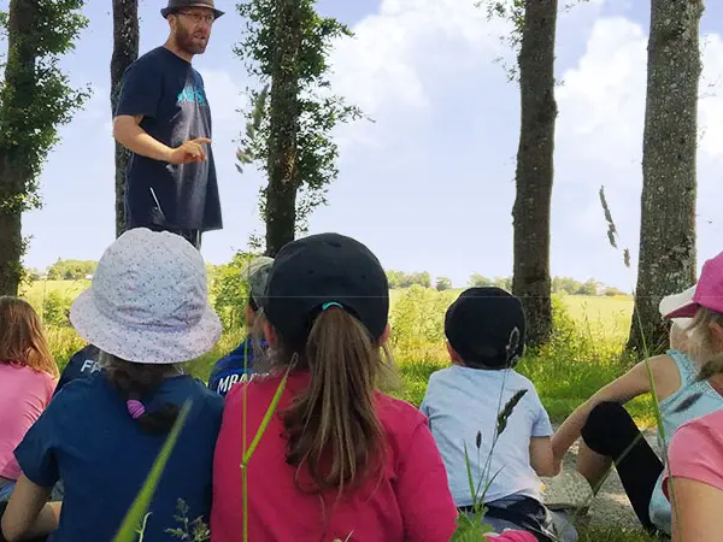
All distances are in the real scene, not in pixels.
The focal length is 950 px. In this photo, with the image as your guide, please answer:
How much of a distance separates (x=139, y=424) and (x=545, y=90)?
911cm

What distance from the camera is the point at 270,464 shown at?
1811 millimetres

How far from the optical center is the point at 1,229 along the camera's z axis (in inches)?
591

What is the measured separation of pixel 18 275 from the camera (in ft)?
49.6

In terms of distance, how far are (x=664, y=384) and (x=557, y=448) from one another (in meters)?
0.39

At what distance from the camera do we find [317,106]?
1410cm

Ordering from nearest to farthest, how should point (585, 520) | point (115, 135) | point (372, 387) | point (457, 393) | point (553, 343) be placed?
point (372, 387)
point (457, 393)
point (585, 520)
point (115, 135)
point (553, 343)

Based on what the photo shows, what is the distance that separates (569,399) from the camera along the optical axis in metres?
6.84

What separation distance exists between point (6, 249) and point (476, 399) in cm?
1351

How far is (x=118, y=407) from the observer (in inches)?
77.5

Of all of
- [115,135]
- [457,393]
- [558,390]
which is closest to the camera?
[457,393]

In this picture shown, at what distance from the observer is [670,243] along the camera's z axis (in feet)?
25.8

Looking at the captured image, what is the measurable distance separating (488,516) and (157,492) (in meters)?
1.12

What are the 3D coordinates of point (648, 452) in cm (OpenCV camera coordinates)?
(92, 58, 301)

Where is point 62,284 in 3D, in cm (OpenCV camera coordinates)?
(-513, 24, 1642)

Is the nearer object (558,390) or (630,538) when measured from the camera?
(630,538)

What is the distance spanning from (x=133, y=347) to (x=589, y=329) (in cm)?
839

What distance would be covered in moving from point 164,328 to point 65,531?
0.46 m

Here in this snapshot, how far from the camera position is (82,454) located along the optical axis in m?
1.94

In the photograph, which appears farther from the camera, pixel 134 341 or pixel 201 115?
pixel 201 115

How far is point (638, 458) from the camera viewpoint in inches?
117

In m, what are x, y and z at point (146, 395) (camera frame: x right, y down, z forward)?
(-0.45, 0.26, 2.01)

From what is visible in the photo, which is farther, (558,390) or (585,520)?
(558,390)
